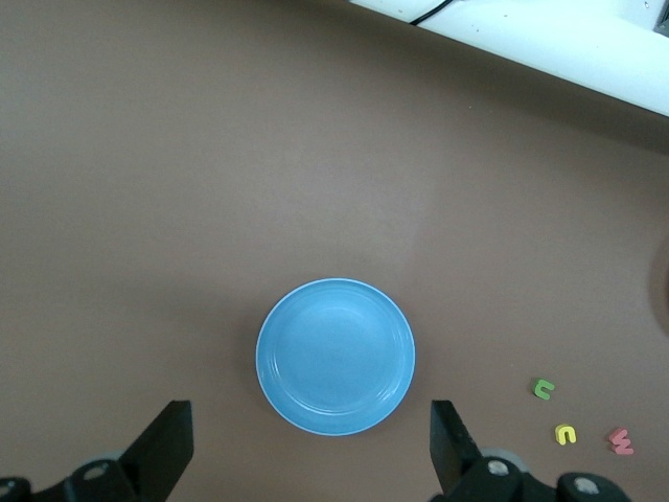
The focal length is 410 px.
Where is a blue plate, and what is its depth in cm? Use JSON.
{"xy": [336, 352], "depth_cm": 52.1}
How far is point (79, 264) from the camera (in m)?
0.503
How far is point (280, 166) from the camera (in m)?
0.516
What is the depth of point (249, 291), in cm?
51.7
